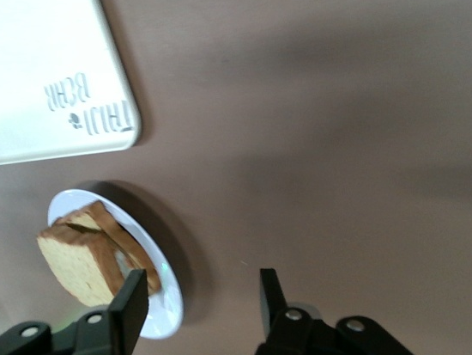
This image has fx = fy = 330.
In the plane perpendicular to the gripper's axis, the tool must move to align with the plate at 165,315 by 5.9 centimeters to the left and 15.1 centimeters down.
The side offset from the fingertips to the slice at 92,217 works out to 12.7 centimeters to the left.
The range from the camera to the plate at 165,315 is 39.7 centimeters.
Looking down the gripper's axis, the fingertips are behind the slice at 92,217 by 18.5 centimeters.
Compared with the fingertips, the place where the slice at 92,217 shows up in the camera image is higher.
